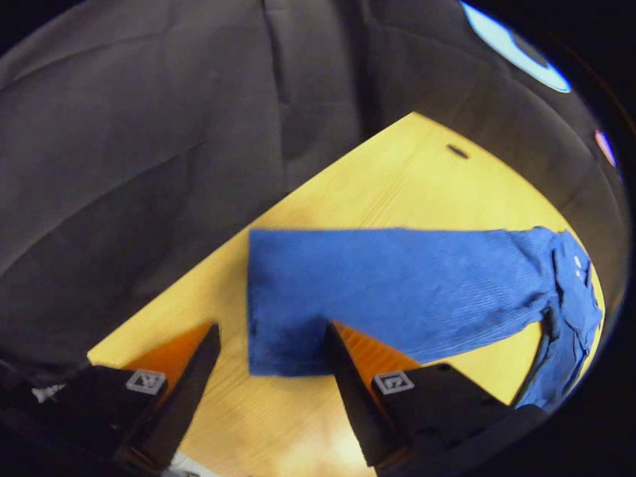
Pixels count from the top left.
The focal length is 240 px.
If I'm looking through this camera, how far away is the spot at pixel (395, 274)? Roughly is fine.
=> ~20 centimeters.
If I'm looking through this camera, how far away is the spot at pixel (76, 197)? Roughly is fine.
=> ~29 centimeters.
If I'm looking through this camera, how far away is the spot at pixel (286, 224)? Roughly is fine.
=> ~22 centimeters.
If I'm looking through this camera, how far away is the spot at pixel (331, 130)? Roughly is fine.
=> ~68 centimeters.
If I'm looking through this camera, how far away is the spot at pixel (174, 264)? Roughly is fine.
=> ~61 centimeters.
If I'm looking through this camera, how far away is the spot at pixel (197, 121)? Roughly is fine.
=> ~42 centimeters.
Distance from the spot at pixel (76, 197) to the spot at pixel (286, 224)? Roughly is fine.
=> ~46 centimeters.
